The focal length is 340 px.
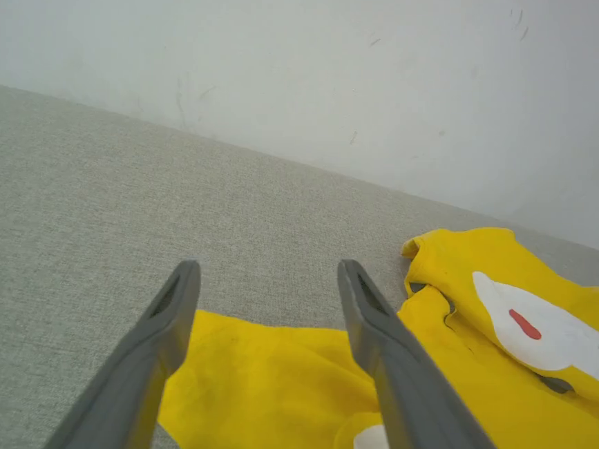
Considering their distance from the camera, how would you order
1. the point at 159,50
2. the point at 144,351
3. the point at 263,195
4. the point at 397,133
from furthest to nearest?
the point at 397,133 → the point at 159,50 → the point at 263,195 → the point at 144,351

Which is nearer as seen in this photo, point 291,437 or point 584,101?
point 291,437

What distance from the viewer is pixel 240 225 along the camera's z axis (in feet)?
0.831

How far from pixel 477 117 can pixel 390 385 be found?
0.552 m

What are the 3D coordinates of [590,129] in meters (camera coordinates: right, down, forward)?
(0.451, -0.148, 0.539)

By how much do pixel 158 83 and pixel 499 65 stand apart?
0.475m

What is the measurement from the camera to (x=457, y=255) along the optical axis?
27.2cm

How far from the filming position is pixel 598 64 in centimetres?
47.5

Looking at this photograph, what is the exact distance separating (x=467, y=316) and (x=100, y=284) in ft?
0.729

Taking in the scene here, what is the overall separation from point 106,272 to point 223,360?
0.086 meters

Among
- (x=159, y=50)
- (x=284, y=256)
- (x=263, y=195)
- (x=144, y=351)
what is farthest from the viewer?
(x=159, y=50)

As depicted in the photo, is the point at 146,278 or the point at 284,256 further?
the point at 284,256

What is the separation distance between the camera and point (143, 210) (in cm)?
23.5

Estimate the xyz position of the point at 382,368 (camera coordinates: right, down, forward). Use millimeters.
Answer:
(17, 30, 73)

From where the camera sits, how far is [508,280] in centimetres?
28.0

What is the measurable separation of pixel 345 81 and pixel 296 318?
386 mm

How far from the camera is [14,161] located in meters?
0.237

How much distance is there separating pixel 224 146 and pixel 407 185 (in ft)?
1.161

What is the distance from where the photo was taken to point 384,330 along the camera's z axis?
0.259 ft

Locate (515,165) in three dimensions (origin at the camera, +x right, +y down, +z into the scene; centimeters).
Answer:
(35.6, -9.7, 57.9)

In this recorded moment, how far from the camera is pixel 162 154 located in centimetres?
31.0

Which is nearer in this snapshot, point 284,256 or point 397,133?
point 284,256

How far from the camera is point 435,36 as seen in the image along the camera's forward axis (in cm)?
44.8
